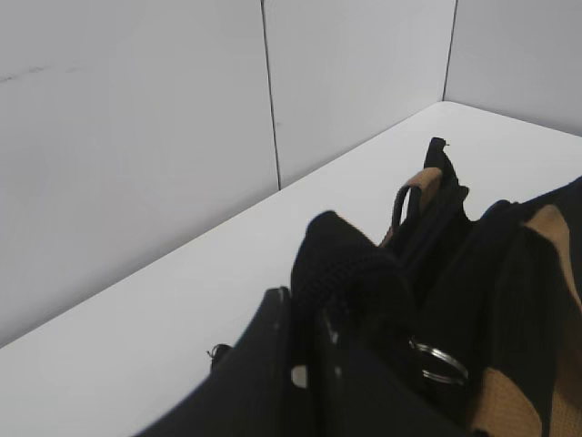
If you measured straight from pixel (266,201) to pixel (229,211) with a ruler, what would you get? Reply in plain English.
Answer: 5.0 cm
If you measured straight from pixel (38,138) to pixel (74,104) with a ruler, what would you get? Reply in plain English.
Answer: 4.1 cm
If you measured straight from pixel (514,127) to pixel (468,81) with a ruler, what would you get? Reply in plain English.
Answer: 11.3 cm
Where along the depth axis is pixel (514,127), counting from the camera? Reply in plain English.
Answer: 68.6 cm.
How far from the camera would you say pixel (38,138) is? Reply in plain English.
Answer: It's about 38.2 cm away.
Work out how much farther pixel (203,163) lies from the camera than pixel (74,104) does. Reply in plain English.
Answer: About 11.6 cm.
